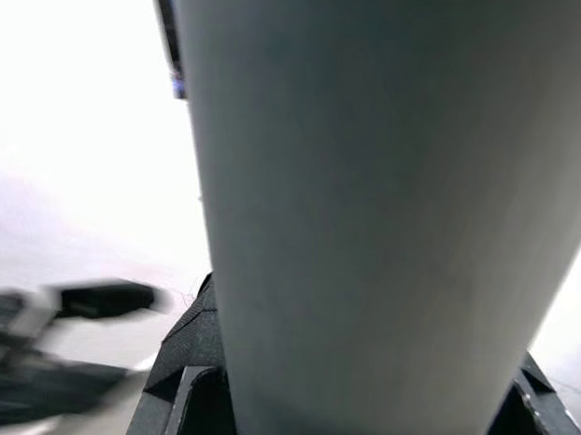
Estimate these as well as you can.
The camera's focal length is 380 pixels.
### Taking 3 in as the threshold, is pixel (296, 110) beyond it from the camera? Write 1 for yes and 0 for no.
0

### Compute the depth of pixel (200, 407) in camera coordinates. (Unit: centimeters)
6.2 cm

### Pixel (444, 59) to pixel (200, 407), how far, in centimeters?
6.1 cm

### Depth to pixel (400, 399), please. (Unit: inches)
2.3 in

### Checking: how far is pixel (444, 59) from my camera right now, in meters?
0.039 m

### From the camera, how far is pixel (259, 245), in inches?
2.0 in

